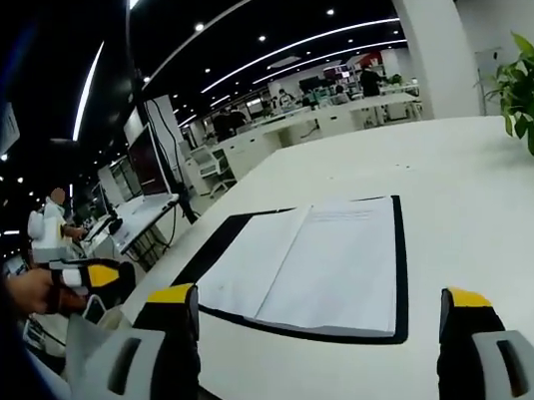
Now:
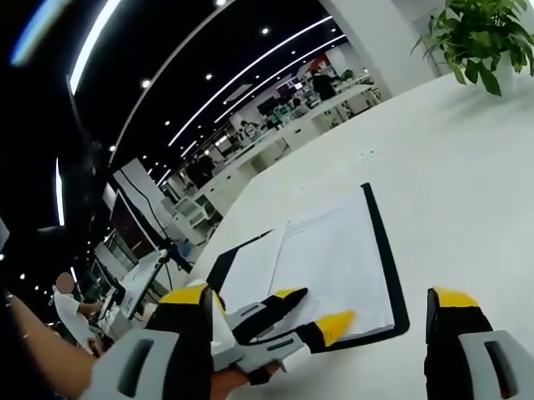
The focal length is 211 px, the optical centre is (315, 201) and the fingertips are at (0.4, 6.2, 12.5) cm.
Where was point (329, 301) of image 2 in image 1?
[338, 297]
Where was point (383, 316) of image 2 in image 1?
[387, 322]
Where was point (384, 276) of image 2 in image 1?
[396, 288]
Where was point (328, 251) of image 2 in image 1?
[348, 249]
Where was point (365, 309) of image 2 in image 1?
[372, 312]
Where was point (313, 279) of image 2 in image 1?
[327, 272]
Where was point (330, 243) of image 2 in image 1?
[351, 242]
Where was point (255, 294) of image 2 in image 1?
[263, 266]
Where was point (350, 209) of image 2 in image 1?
[378, 216]
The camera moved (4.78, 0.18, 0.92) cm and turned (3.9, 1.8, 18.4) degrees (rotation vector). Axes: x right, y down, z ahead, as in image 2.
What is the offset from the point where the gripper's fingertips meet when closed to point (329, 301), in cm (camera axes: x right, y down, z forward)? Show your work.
In image 1: (338, 297)
Lens distortion: too large to triangulate
Depth ≈ 24.0 cm
Right of the camera ≈ 1.8 cm
Down from the camera ≈ 12.5 cm
From the fingertips = (right, down, depth) − fingertips = (1.8, 12.5, 24.0) − (0.4, 6.2, 12.5) = (1.4, 6.3, 11.5) cm
Is that point where the fingertips would close? no
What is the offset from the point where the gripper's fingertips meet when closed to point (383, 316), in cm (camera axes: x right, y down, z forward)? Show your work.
In image 1: (387, 322)
Lens distortion: too large to triangulate
Depth ≈ 18.5 cm
Right of the camera ≈ 7.0 cm
Down from the camera ≈ 11.8 cm
From the fingertips = (right, down, depth) − fingertips = (7.0, 11.8, 18.5) − (0.4, 6.2, 12.5) = (6.6, 5.6, 6.0) cm
Is that point where the fingertips would close? no
